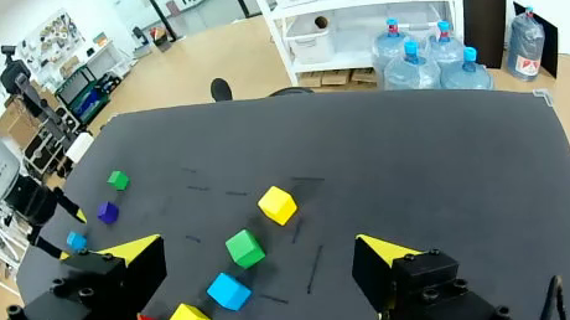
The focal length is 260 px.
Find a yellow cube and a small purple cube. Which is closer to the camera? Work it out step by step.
Yellow cube: pixel (278, 205), depth ≈ 29.7 cm
Small purple cube: pixel (107, 212), depth ≈ 42.0 cm
Depths: 29.7 < 42.0
Closer: yellow cube
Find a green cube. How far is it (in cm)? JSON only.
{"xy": [244, 249], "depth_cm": 27.4}
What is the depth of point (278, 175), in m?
0.369
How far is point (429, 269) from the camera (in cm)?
6.3
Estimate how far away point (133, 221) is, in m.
0.415
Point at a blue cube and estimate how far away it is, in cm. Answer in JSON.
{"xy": [228, 292], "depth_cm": 24.4}
